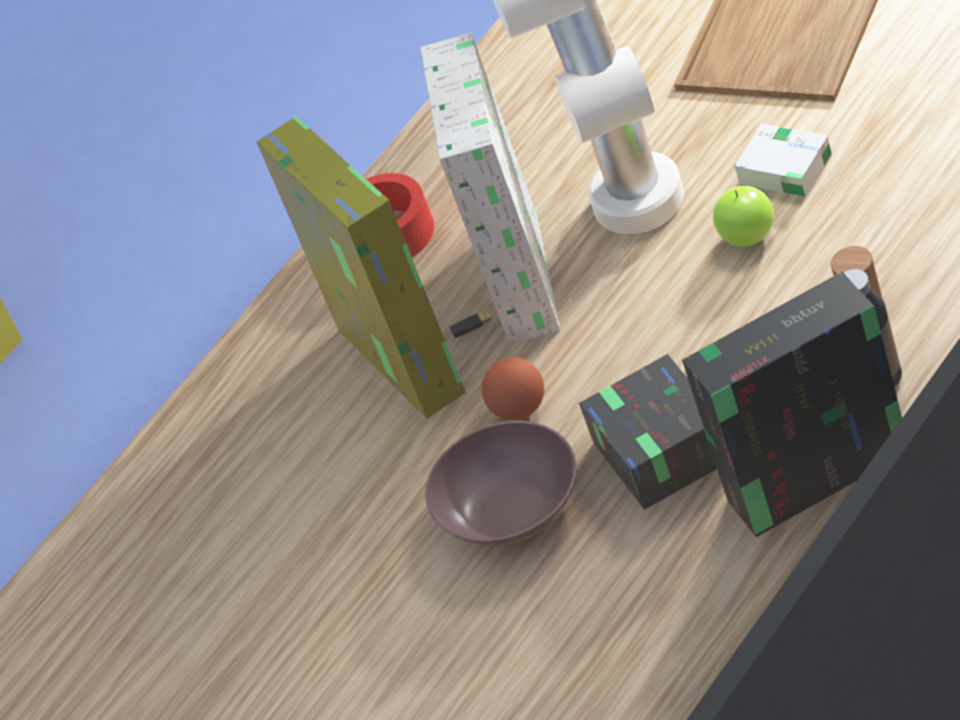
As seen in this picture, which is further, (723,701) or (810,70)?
(810,70)

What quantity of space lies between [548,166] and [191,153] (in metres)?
1.435

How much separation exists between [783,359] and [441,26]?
2070 mm

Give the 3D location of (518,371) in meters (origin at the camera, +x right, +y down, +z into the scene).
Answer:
(0.040, 0.012, 3.257)

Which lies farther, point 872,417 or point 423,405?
point 423,405

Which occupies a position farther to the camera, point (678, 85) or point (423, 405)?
point (678, 85)

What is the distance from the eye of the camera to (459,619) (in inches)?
123.32

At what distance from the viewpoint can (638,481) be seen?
313.6cm

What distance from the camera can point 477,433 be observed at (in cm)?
323.8

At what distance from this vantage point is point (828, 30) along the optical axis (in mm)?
3584

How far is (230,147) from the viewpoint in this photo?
4871mm

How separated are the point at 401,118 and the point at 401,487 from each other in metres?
1.614

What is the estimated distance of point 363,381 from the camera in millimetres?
3400

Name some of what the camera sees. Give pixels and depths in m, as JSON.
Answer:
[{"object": "ball", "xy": [512, 388], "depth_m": 3.251}]

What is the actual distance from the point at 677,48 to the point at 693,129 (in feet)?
0.476

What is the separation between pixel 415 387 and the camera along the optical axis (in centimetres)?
330.0

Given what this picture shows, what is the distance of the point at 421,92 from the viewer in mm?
4839

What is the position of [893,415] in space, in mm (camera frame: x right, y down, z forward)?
(409, 55, 3081)
